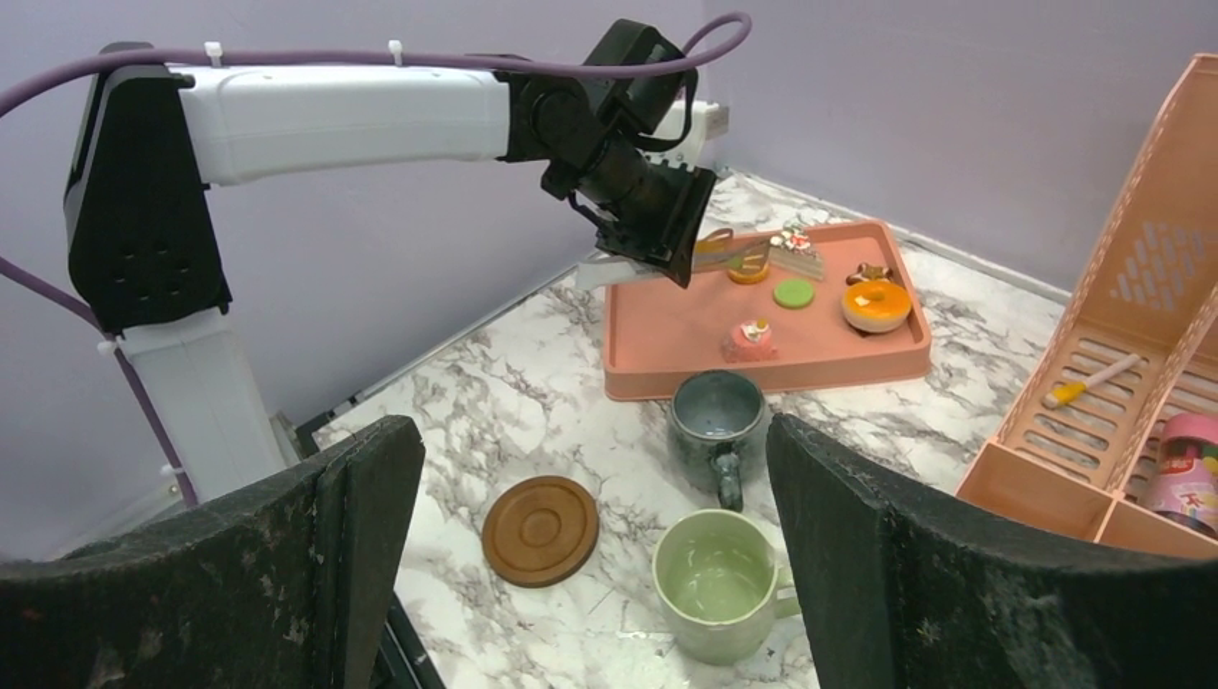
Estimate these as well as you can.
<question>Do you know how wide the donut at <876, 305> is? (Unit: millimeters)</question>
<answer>about 66 millimetres</answer>
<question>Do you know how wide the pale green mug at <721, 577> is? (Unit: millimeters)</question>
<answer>about 92 millimetres</answer>
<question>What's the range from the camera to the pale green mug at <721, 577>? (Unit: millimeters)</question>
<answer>about 491 millimetres</answer>
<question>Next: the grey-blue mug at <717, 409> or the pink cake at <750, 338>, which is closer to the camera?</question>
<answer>the grey-blue mug</answer>
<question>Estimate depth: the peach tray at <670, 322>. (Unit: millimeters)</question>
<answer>about 725 millimetres</answer>
